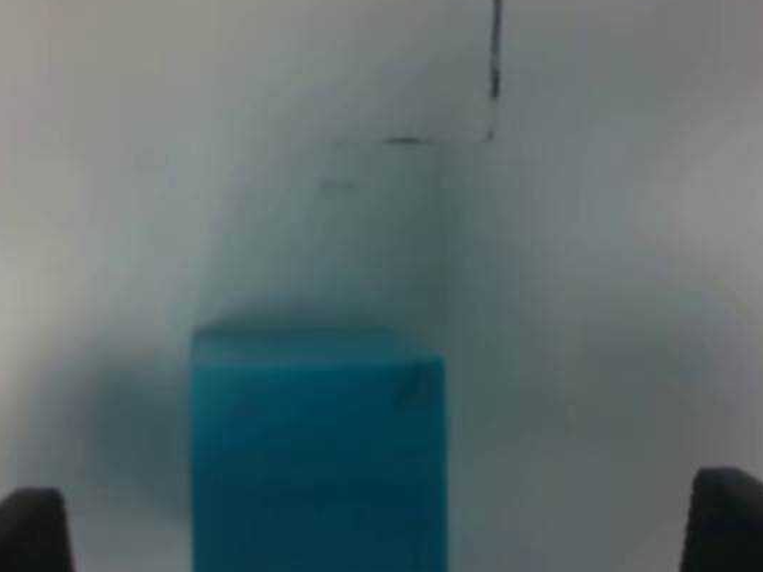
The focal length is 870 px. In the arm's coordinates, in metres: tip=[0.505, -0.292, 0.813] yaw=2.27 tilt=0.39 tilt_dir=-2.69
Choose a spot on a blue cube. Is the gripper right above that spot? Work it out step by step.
Blue cube: pixel (317, 474)
Where the gripper would land: (351, 509)
Gap right in the picture ≈ -0.005 m
Gap up in the picture ≈ 0.006 m
Picture right, in the arm's axes = (cos(yaw), sin(yaw)) = (cos(2.27), sin(2.27)) = (-0.644, 0.765)
Picture up, in the arm's axes = (-sin(yaw), cos(yaw)) = (-0.765, -0.644)
Move = gap right * picture right + gap up * picture up = -0.005 * (-0.644, 0.765) + 0.006 * (-0.765, -0.644) = (-0.001, -0.008) m
Goal = tip + move = (0.505, -0.292) + (-0.001, -0.008) = (0.504, -0.300) m
Length of the move = sqrt((-0.001)^2 + (-0.008)^2) = 0.008 m
Lined up (within 0.02 m)? 0.008 < 0.02, so yes
